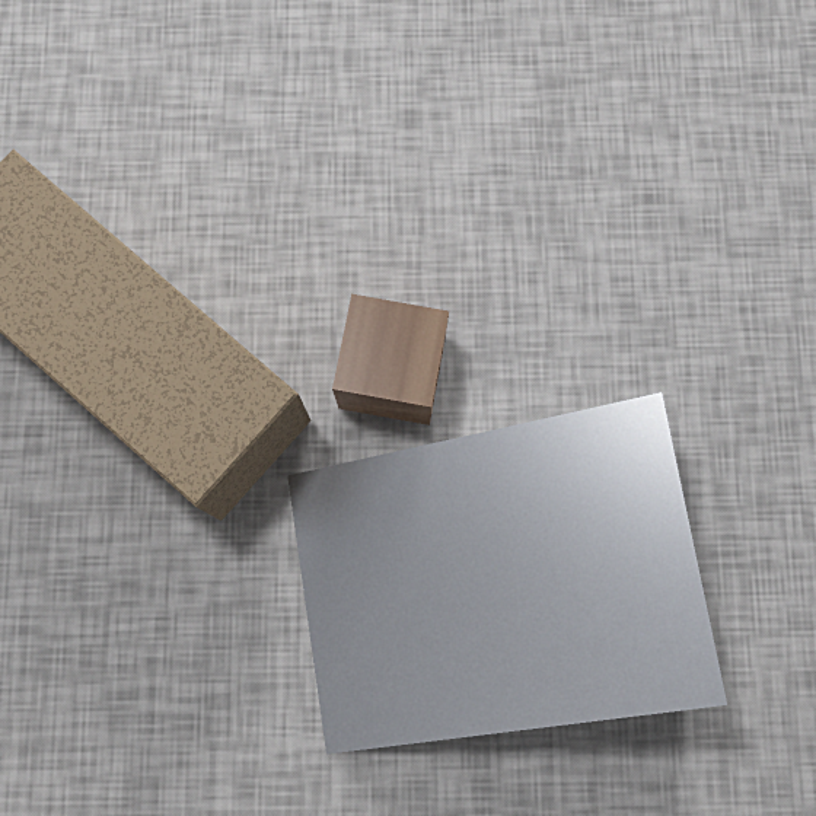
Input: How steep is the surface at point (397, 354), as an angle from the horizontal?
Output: Roughly 0°
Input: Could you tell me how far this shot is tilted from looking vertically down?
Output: Roughly 11°
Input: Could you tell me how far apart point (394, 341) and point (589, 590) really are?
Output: Roughly 3.6 inches
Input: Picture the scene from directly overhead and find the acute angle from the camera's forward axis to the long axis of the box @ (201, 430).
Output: Roughly 49°
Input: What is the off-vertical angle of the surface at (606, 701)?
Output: Roughly 68°
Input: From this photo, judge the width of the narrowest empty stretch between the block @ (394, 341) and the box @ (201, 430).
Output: Roughly 0.4 inches
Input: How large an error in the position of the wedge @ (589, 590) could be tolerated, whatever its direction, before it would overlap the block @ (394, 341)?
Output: Roughly 0.3 inches
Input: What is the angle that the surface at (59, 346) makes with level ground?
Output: Roughly 0°
